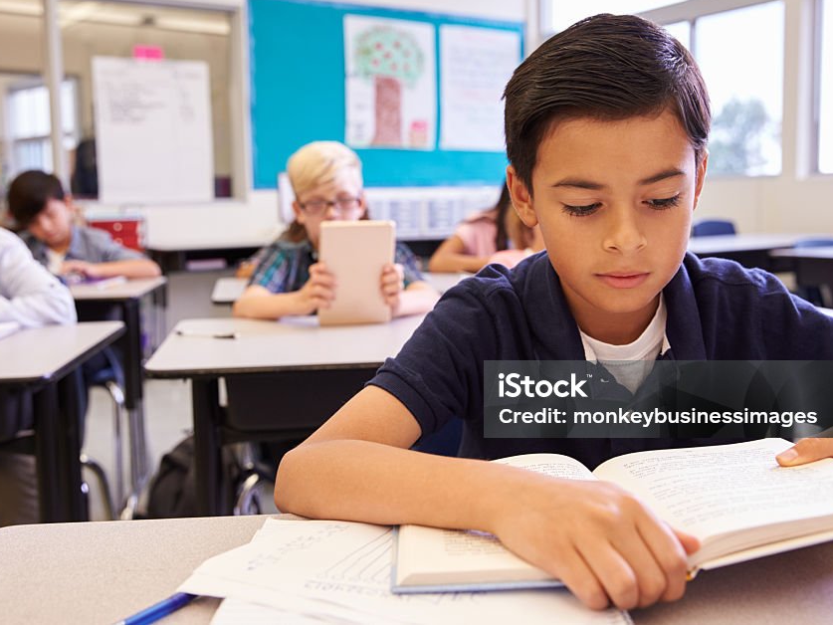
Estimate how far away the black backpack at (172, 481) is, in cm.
201.0
